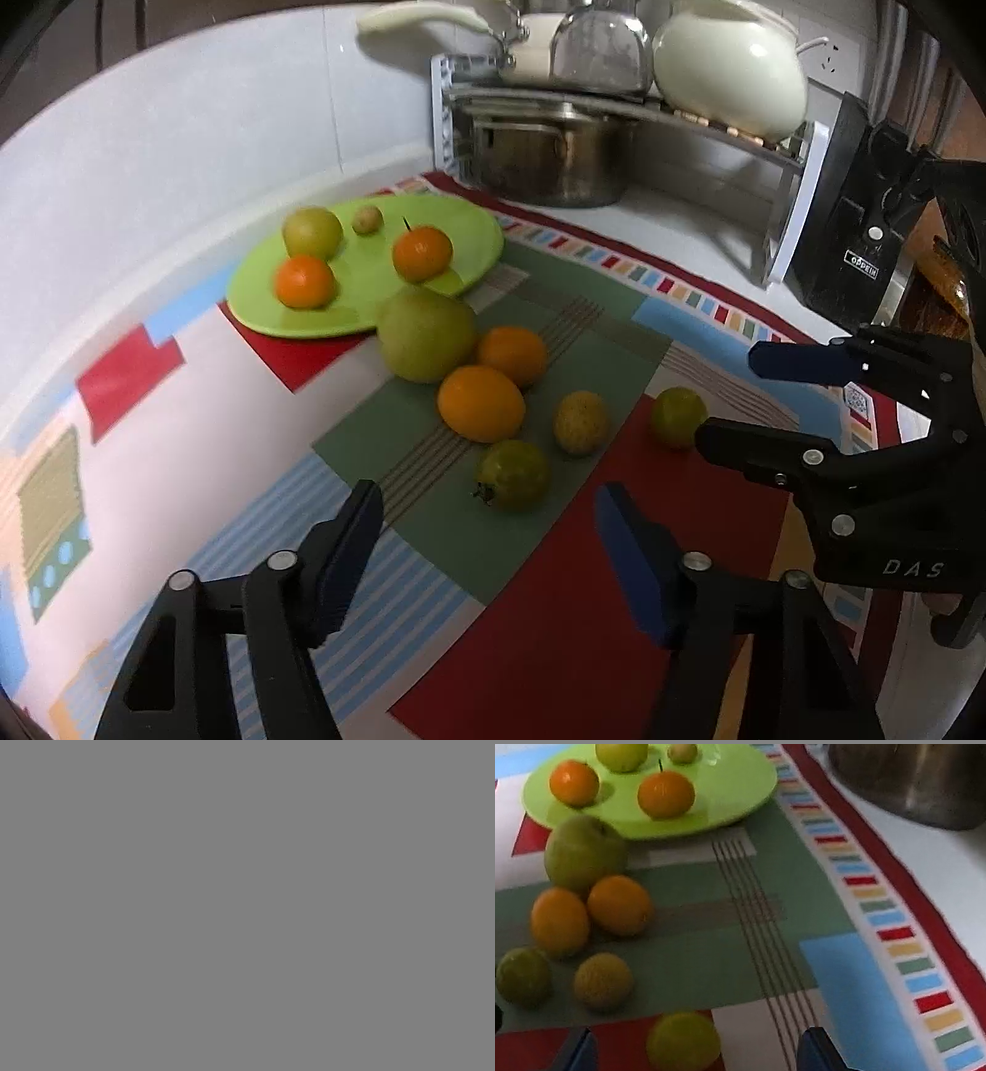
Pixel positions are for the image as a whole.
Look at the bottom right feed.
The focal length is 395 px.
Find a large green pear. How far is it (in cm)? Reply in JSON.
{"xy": [583, 853], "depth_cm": 20.6}
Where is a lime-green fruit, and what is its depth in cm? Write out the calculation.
Location: (682, 1044)
Edges: (646, 1052), (720, 1039)
Size in pixels = √((720 − 646)² + (1052 − 1039)²) = 75 px
True size ≈ 3.0 cm
Distance = focal length × true size ÷ size in pixels = 395 × 3.0 ÷ 75 = 15.8 cm
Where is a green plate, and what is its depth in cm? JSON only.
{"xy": [743, 789], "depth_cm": 30.6}
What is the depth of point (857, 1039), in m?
0.169
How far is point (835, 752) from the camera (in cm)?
34.5
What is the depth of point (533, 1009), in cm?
18.0
